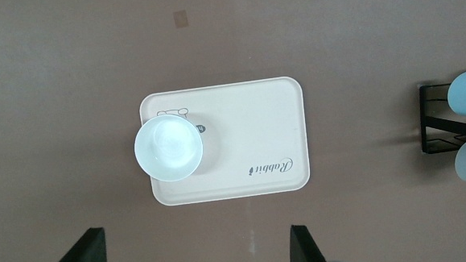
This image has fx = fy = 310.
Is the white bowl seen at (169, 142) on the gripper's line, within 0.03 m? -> No.
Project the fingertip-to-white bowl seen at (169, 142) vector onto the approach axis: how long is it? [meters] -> 0.416 m in the pointing direction.
